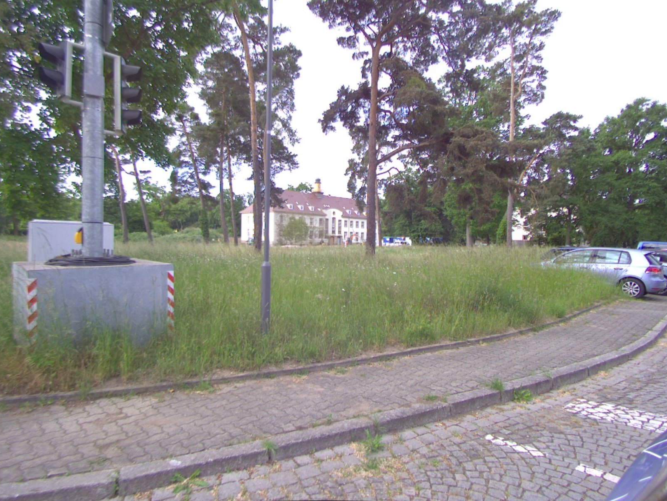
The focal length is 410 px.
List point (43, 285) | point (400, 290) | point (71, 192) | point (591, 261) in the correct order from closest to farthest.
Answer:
1. point (43, 285)
2. point (400, 290)
3. point (591, 261)
4. point (71, 192)

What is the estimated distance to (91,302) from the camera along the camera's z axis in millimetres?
4082

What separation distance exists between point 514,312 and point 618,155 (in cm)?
7919

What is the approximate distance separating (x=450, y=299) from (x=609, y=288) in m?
6.69

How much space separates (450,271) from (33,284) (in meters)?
6.44

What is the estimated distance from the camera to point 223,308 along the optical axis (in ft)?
18.5

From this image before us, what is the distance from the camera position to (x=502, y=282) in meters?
7.26

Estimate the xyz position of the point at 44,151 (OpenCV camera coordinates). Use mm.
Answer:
(-10874, -3592, 15303)

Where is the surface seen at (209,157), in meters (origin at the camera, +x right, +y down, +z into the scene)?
(-12.95, -9.33, 42.63)

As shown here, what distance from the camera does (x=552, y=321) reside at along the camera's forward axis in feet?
24.5

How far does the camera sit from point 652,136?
7104 cm

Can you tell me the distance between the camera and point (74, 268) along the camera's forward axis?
414 cm

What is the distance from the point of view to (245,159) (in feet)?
161

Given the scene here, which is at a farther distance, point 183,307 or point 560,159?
point 560,159

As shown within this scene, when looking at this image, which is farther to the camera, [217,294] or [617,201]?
[617,201]

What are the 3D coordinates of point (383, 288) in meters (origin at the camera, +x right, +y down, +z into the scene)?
(0.82, 0.60, 6.87)

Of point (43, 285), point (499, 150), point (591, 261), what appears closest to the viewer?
point (43, 285)

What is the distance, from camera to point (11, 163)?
13.8m

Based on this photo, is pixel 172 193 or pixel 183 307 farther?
pixel 172 193

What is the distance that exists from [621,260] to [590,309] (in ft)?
15.9

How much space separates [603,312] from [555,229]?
77.1m

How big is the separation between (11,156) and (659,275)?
2081 centimetres

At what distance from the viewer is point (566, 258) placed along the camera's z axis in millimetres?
11068
